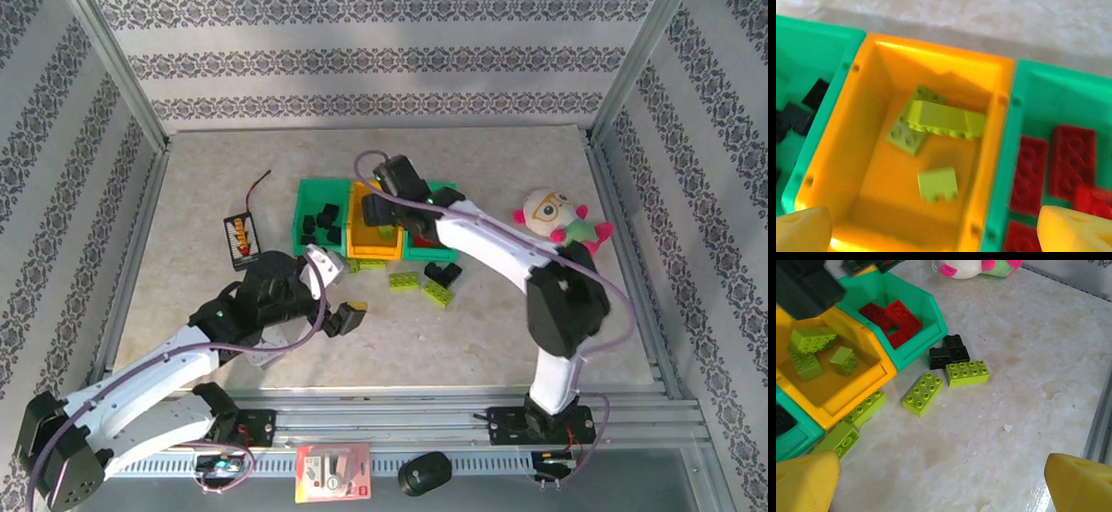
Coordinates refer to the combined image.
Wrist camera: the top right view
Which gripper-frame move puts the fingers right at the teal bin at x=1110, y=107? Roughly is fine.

14 cm right; 0 cm up; 11 cm forward

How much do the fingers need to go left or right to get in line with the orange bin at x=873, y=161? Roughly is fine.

6 cm left

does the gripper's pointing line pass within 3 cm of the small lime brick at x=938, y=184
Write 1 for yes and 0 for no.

0

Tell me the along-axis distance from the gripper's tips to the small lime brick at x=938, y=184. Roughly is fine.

9 cm

